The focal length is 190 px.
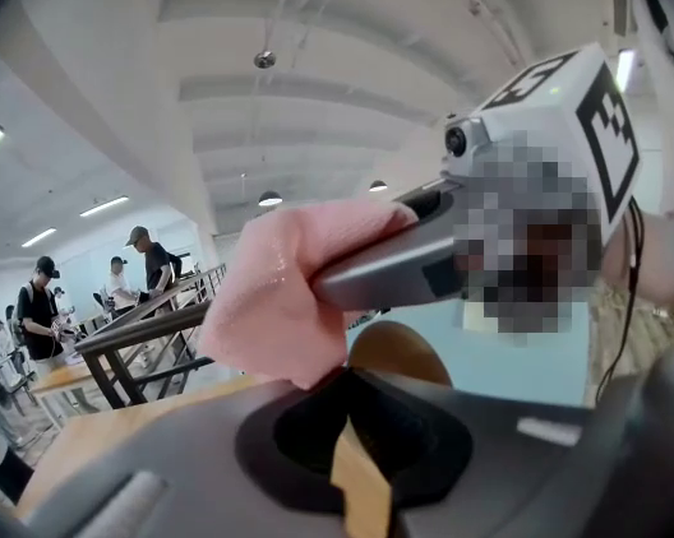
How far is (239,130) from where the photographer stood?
10.545 feet

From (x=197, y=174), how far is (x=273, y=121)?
213.5 centimetres

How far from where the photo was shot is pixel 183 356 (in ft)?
5.232

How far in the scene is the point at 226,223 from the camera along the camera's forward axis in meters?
6.548

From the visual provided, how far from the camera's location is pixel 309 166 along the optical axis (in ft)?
17.706

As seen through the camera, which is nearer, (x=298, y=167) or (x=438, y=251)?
(x=438, y=251)

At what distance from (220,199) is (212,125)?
3.282 metres

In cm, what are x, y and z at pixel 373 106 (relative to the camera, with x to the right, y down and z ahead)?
(73.5, -343.1, 332.3)

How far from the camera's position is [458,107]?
3306 millimetres

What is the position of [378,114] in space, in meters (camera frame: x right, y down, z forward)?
(0.917, -3.554, 3.670)

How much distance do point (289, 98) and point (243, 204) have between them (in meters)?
4.775

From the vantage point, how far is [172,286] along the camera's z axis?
5.797 ft

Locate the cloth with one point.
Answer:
[281,298]

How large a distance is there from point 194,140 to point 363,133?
12.722 ft

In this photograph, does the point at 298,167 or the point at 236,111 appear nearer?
the point at 236,111

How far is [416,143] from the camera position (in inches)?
192.30

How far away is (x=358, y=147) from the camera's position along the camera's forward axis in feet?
16.199

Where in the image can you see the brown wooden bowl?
(397, 352)

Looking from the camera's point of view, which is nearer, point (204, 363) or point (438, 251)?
point (438, 251)
